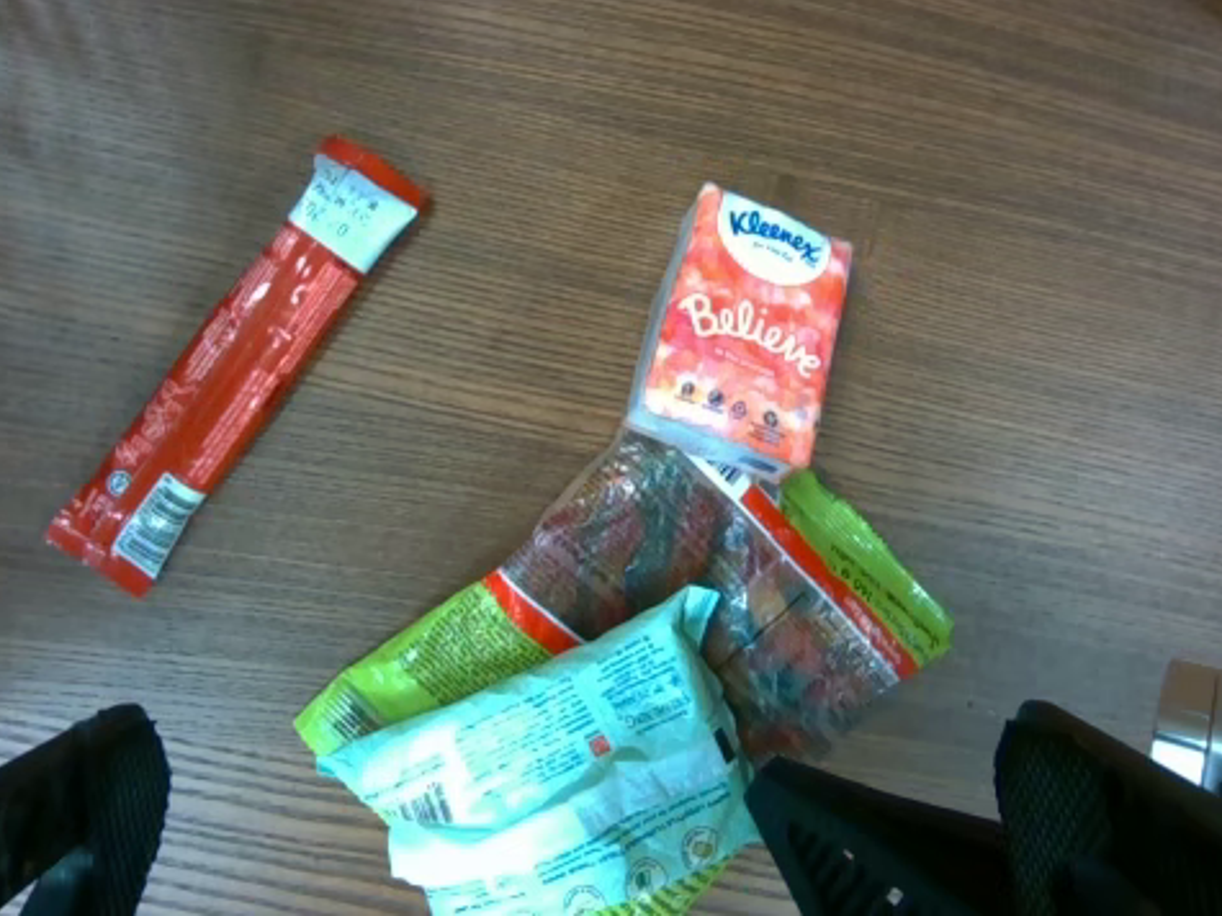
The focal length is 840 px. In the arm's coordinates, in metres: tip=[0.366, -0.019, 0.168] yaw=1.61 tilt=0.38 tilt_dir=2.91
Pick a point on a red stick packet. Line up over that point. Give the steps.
Red stick packet: pixel (117, 526)
Where the gripper would land: (525, 509)
Gap right in the picture ≈ -0.123 m
Gap up in the picture ≈ -0.002 m
Picture right, in the arm's axes = (cos(yaw), sin(yaw)) = (cos(1.61), sin(1.61)) = (-0.039, 0.999)
Picture up, in the arm's axes = (-sin(yaw), cos(yaw)) = (-0.999, -0.039)
Move = gap right × picture right + gap up × picture up = -0.123 × (-0.039, 0.999) + (-0.002) × (-0.999, -0.039) = (0.007, -0.123) m
Target = tip + move = (0.366, -0.019) + (0.007, -0.123) = (0.373, -0.142) m
Distance to move = √(0.007² + (-0.123)²) = 0.123 m
Lined up already (within 0.02 m)? 0.123 ≥ 0.02, so no
